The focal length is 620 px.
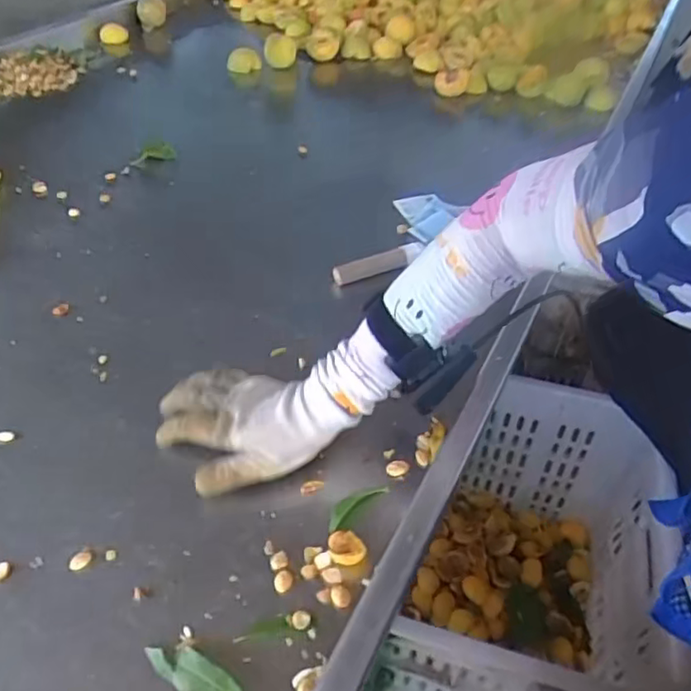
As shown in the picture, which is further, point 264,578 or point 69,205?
point 69,205

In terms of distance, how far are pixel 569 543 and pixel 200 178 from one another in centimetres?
77.3

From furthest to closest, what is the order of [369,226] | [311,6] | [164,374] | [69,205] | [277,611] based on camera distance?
1. [311,6]
2. [369,226]
3. [69,205]
4. [164,374]
5. [277,611]

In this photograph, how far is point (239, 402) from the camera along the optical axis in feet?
1.676

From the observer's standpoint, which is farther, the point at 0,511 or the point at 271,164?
the point at 271,164

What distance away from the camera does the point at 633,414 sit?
2.458 feet

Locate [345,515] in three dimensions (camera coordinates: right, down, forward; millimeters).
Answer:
(0, 132, 477)

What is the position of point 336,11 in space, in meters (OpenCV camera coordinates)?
(-0.019, -0.743, 1.370)

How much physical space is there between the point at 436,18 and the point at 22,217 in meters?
0.962

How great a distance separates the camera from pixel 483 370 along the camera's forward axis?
1.790 ft

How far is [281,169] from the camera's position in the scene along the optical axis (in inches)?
37.85

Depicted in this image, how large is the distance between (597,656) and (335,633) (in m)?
0.487

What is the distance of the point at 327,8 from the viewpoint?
1378 millimetres

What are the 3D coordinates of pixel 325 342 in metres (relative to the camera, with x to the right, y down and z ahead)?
(-0.021, -0.003, 0.649)

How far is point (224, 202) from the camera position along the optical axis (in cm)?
93.5

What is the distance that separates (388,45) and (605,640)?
112.9 centimetres

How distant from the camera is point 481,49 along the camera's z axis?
119.3 centimetres

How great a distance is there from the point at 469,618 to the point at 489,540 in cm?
12.2

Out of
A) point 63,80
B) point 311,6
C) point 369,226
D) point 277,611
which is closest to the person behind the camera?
point 277,611

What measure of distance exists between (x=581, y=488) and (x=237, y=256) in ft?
2.034

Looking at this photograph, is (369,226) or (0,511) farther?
(369,226)

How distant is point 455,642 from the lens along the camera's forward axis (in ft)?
1.789

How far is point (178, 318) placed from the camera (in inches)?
25.47
